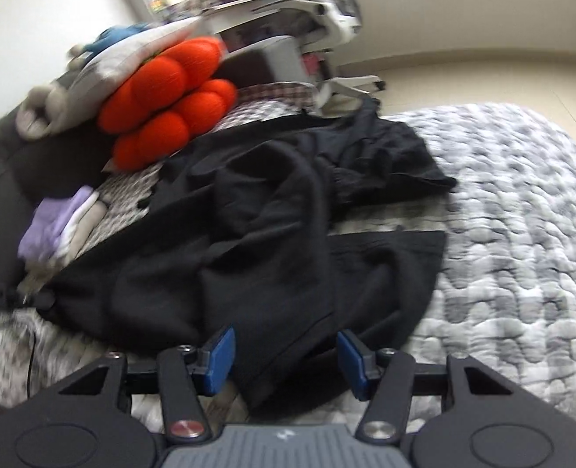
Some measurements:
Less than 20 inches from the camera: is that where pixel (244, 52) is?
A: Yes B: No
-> B: No
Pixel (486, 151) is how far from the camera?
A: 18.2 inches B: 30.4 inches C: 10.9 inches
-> C: 10.9 inches
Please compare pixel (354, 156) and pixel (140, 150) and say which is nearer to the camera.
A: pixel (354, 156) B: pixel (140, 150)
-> A: pixel (354, 156)
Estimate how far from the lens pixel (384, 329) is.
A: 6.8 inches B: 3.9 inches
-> A: 6.8 inches
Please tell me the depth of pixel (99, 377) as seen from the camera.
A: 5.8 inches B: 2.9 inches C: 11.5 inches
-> B: 2.9 inches
